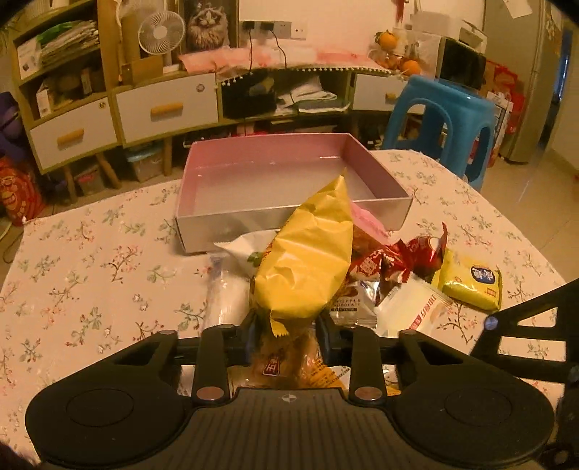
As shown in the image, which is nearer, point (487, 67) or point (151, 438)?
point (151, 438)

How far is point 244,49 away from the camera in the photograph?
2.703 ft

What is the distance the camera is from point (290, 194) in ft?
1.159

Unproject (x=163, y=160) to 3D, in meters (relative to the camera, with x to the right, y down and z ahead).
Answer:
(-0.513, -0.361, 0.960)

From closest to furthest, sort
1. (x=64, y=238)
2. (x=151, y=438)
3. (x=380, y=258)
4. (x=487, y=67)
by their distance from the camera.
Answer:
(x=151, y=438)
(x=380, y=258)
(x=64, y=238)
(x=487, y=67)

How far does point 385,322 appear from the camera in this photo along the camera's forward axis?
0.202 m

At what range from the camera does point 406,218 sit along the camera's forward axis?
32.9 centimetres

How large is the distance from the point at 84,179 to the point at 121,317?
0.995m

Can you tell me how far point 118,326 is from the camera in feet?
0.673

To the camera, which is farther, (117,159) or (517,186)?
(517,186)

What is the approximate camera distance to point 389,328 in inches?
7.87

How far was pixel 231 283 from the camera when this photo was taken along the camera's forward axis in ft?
0.712

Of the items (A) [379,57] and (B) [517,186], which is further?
(B) [517,186]

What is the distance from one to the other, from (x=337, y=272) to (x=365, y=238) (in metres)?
0.110

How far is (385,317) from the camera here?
20.4cm

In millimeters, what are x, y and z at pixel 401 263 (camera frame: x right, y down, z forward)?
(98, 12, 225)

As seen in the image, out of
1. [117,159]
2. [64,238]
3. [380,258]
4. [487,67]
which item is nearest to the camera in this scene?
[380,258]

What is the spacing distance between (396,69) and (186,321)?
149.8 cm

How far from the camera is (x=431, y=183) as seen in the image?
1.333 ft

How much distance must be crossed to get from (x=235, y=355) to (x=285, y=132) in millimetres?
1092

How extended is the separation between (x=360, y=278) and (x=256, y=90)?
900 mm

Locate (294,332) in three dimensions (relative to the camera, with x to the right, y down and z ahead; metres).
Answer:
(0.002, 0.040, 0.130)

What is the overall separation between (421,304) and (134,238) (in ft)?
1.034
